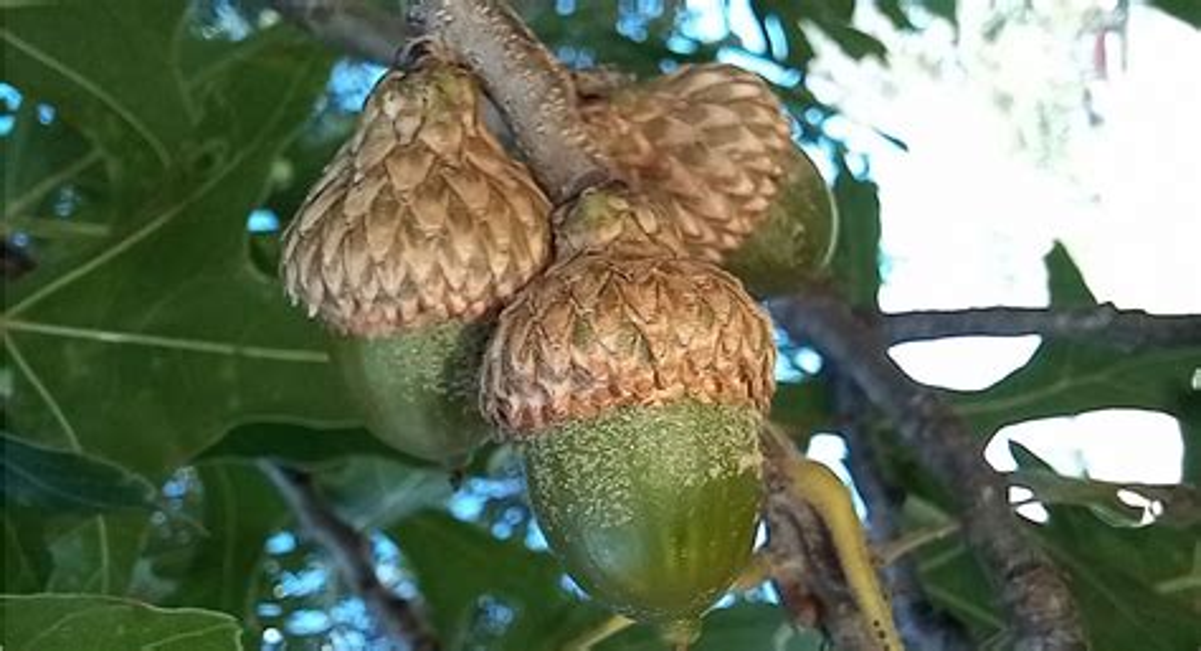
Q: Checking: how far is the acorn cluster at (576, 310) from my camera right now? Give it in cm. Answer in a sentence.
A: The acorn cluster at (576, 310) sits about 20.6 cm away.
Q: distance camera the acorn at (634, 411)
Give it in cm. Answer in a sentence.
A: The camera is 20.5 cm from the acorn at (634, 411).
Q: What's the z-distance of the scaly acorn cap at (624, 333) from the camera? Give it in cm. Tell me briefly.
A: Around 20.5 cm.
Q: Camera-to-surface at (145, 3) range? Give it in cm. Tell me briefly.
A: 29.2 cm or so.
Q: Estimate how far from the lens the surface at (746, 203) is. Give it in cm. Tell me briefly.
A: About 23.3 cm from the camera.
Q: Is the gap between the camera and the surface at (710, 300) smaller than 40 cm?
A: Yes.
